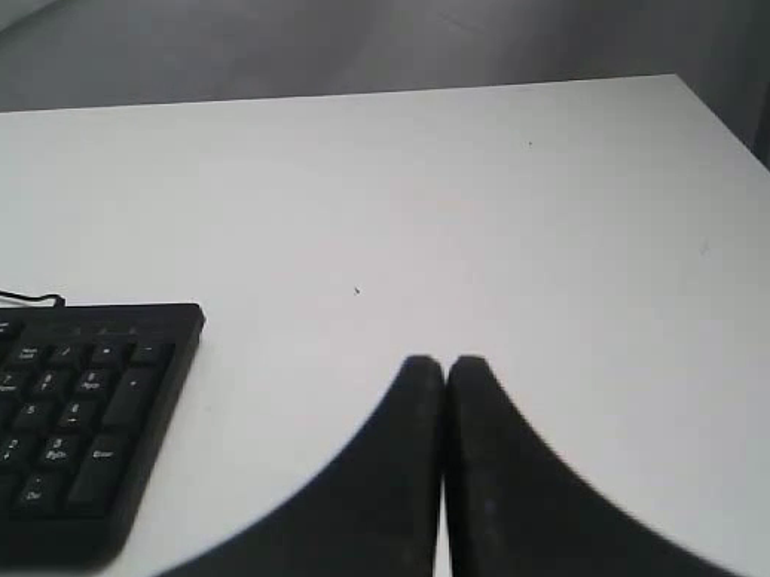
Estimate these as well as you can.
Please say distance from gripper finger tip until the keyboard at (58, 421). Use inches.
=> roughly 10.8 inches
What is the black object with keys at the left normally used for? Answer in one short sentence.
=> It is used for typing numbers and text into a computer.
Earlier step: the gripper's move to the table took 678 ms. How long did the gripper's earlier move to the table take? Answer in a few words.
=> 678 ms
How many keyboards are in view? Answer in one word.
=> One
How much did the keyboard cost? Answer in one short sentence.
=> The photo can't tell me what the keyboard cost.
